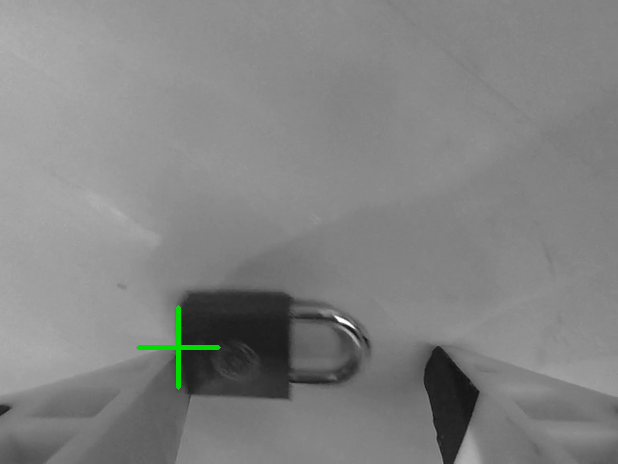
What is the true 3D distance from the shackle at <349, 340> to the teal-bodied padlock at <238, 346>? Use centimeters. 2.6
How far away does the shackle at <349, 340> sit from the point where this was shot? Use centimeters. 9.1
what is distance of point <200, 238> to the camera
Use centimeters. 8.5
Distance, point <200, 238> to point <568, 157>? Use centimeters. 8.0
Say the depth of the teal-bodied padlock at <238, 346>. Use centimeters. 8.5
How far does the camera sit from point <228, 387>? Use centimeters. 8.9
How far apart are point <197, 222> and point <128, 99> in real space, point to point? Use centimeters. 2.9
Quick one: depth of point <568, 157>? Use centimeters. 7.7
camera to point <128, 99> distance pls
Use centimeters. 7.7
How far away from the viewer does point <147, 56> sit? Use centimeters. 7.4
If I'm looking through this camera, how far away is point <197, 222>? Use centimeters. 8.4
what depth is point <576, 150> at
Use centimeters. 7.7
